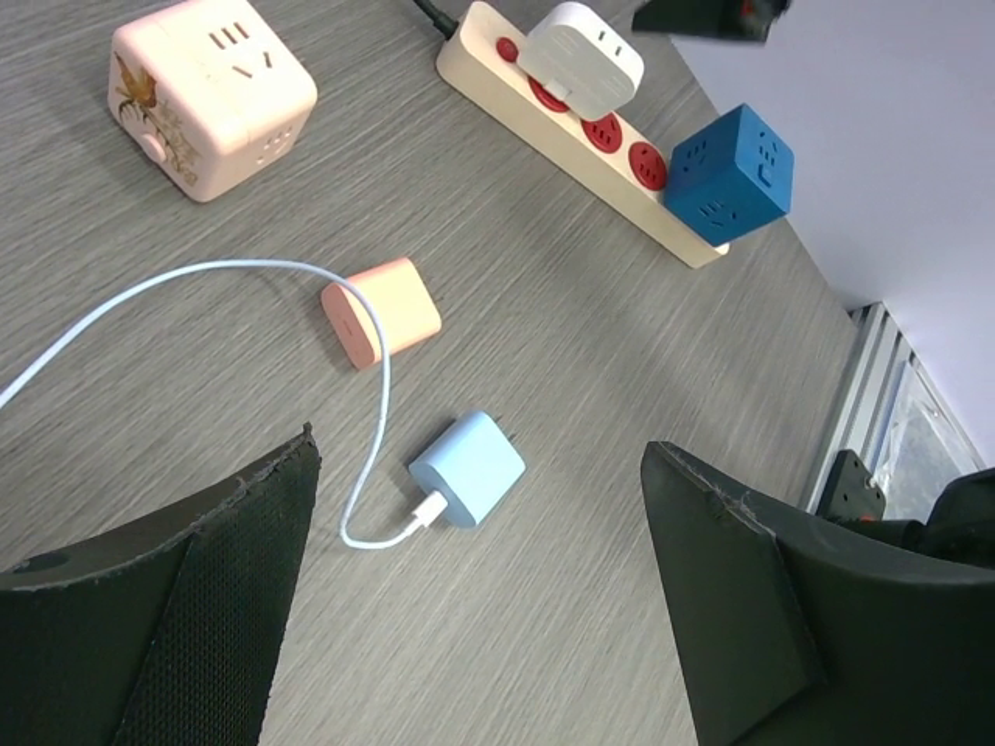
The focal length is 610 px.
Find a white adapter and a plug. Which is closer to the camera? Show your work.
White adapter: pixel (576, 55), depth ≈ 34.5 cm
Plug: pixel (471, 467), depth ≈ 29.6 cm
Compare the depths: 29.6 < 34.5
Closer to the camera: plug
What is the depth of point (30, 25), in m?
0.255
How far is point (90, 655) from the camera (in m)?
0.063
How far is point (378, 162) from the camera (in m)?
0.338
